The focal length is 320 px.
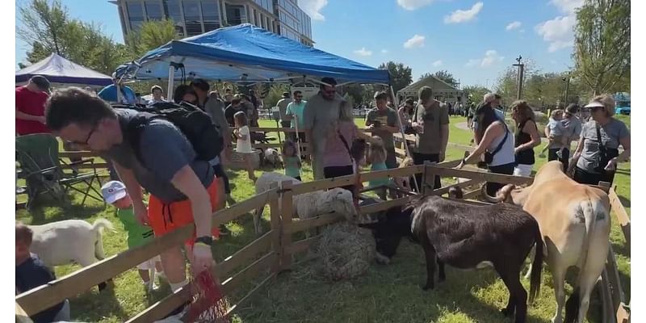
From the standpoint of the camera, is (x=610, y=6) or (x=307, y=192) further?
(x=610, y=6)

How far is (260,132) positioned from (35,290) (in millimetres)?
9785

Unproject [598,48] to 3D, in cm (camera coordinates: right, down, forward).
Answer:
(1769, -728, 2067)

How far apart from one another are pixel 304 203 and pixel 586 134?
3781mm

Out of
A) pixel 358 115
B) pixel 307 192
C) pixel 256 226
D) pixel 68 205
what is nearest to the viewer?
pixel 307 192

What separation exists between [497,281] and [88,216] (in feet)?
20.5

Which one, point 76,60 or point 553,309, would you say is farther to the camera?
point 76,60

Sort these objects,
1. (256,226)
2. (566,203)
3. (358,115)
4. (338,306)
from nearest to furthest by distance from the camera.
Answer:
(566,203) → (338,306) → (256,226) → (358,115)

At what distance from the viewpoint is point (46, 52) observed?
24.2 metres

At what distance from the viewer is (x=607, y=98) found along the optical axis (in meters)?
3.81

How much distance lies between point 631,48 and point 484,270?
2.68 metres

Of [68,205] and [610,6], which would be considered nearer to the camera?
[68,205]

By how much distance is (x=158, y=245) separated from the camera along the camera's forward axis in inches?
83.4

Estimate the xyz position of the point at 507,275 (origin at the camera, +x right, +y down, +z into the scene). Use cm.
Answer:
(157, 98, 275)

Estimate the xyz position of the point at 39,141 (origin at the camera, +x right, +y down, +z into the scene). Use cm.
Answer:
(-514, -36, 584)

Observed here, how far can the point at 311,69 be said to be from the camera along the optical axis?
5.37 metres

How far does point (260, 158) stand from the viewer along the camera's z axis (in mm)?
9680

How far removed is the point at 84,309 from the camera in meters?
3.12

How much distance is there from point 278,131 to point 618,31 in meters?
22.5

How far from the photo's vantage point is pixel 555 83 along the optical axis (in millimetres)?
41562

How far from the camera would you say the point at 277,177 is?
482cm

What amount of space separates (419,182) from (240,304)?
165 inches

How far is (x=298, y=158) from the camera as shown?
18.8 feet
